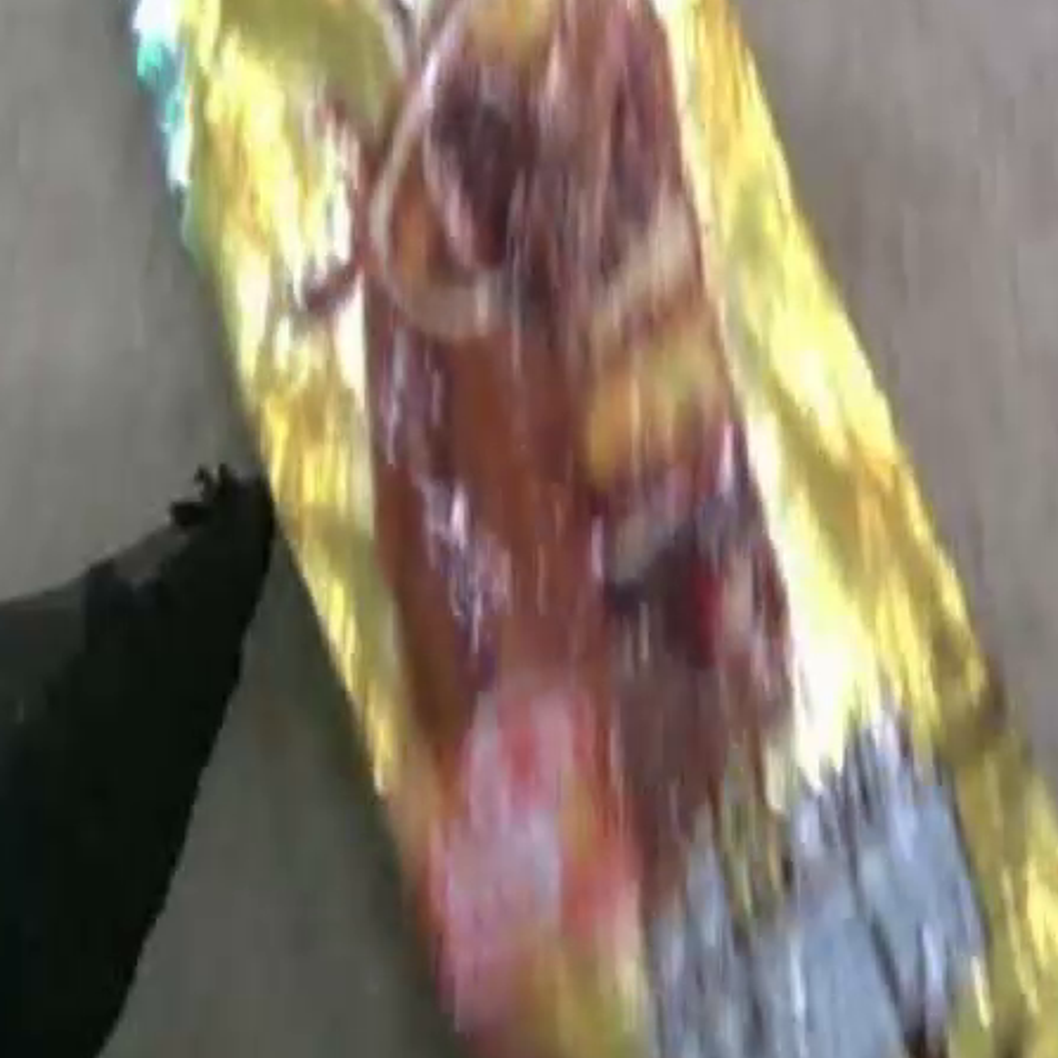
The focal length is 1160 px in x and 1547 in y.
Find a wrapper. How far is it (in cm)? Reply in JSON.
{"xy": [604, 614], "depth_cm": 11.6}
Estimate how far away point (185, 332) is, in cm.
12.4
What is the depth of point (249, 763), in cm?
11.6
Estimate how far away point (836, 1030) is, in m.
0.109
